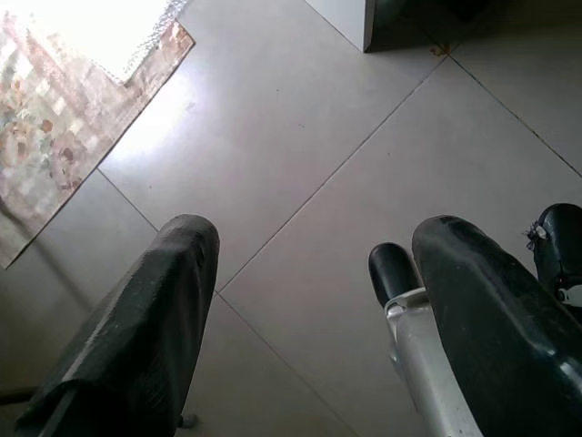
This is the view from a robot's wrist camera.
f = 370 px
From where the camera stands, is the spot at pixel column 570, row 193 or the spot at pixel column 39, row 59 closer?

Closer: the spot at pixel column 570, row 193

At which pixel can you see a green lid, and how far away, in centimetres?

I can't answer that: there isn't a green lid in the photo.

